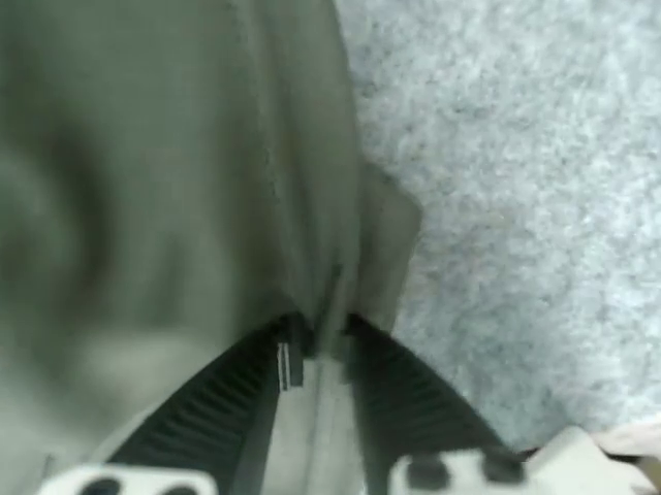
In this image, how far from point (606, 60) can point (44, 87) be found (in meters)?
0.121

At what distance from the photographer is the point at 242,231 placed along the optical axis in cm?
11.1

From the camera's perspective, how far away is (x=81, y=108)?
99 mm

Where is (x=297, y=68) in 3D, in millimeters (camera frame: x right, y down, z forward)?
(-6, -37, 97)

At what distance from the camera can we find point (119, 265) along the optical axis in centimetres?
11.2

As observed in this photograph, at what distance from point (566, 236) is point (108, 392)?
12.8cm

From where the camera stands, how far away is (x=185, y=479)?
0.071 meters

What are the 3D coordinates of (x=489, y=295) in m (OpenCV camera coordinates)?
(0.044, 0.013, 0.128)

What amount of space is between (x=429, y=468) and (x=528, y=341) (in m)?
0.072

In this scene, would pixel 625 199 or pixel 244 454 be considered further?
pixel 625 199

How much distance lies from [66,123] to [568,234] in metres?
0.123

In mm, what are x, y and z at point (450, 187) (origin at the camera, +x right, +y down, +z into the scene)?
(30, -15, 114)

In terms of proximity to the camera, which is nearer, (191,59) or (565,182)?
(191,59)

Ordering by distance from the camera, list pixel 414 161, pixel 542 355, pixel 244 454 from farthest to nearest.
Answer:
pixel 542 355 → pixel 414 161 → pixel 244 454

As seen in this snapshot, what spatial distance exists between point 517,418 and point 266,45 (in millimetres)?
123

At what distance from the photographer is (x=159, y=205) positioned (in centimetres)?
10.8

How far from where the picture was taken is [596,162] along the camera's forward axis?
4.52 inches

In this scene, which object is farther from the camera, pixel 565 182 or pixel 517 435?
pixel 517 435

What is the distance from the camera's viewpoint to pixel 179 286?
0.116 metres

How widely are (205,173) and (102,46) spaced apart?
0.032 meters

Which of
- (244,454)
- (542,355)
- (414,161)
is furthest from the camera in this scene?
(542,355)

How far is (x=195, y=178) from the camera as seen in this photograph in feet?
0.346

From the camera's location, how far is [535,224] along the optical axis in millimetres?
121
